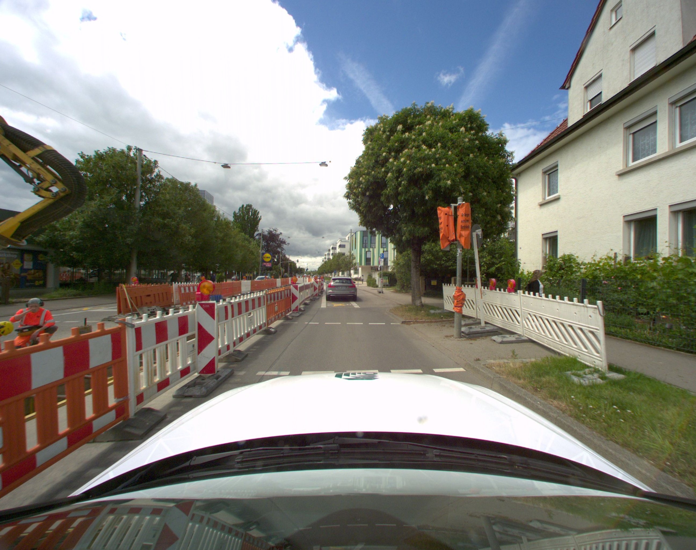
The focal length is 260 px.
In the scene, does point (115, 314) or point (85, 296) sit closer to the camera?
point (115, 314)

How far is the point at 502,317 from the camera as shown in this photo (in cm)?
644

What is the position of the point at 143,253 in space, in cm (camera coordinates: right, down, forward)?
(-1508, -138, 1873)

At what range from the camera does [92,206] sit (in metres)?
15.8

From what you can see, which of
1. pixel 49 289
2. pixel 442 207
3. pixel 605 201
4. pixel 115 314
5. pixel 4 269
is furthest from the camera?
pixel 49 289

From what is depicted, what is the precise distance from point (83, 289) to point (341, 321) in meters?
20.3

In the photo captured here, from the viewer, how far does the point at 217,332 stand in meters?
3.78

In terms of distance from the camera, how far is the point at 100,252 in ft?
54.0

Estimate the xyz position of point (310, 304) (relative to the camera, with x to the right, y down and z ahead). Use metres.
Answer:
(-2.20, 1.58, 13.62)

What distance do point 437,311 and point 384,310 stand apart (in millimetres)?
2469

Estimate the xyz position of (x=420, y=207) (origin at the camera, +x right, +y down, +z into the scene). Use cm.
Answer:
(198, -191, 765)

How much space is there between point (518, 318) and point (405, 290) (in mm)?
16036

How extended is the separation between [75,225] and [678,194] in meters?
28.3

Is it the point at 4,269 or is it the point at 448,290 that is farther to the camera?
the point at 4,269

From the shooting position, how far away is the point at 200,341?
3785mm

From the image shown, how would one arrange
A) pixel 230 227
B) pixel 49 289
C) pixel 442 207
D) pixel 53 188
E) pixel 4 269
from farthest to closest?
pixel 230 227
pixel 49 289
pixel 4 269
pixel 442 207
pixel 53 188

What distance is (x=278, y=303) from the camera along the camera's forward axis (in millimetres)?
8384

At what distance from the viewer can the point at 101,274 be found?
2278cm

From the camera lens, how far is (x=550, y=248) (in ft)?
40.9

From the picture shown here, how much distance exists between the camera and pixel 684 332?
15.4 ft

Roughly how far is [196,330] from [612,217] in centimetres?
1301

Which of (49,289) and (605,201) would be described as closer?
(605,201)

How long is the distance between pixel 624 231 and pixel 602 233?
0.72 m
